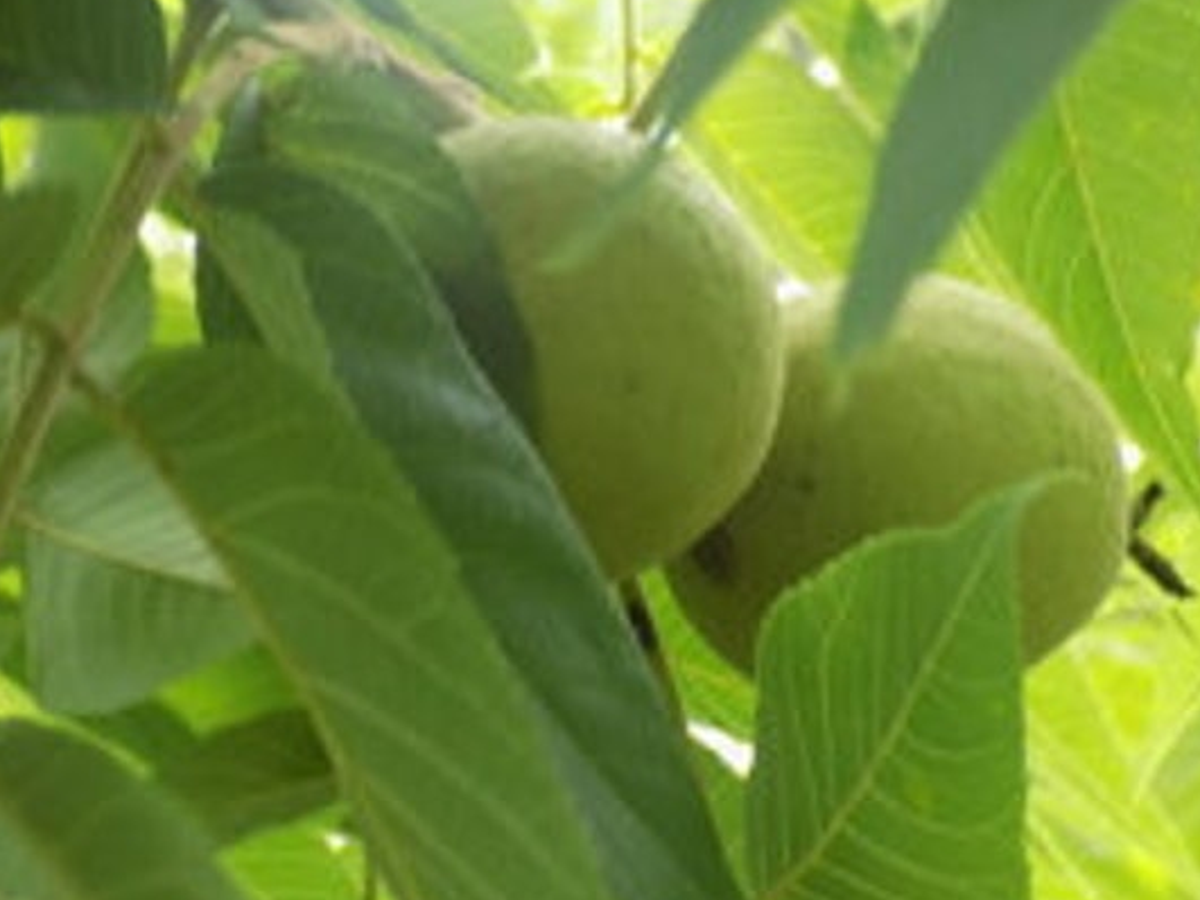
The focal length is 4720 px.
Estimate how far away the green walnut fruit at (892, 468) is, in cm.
64.5
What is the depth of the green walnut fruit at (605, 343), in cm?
58.8
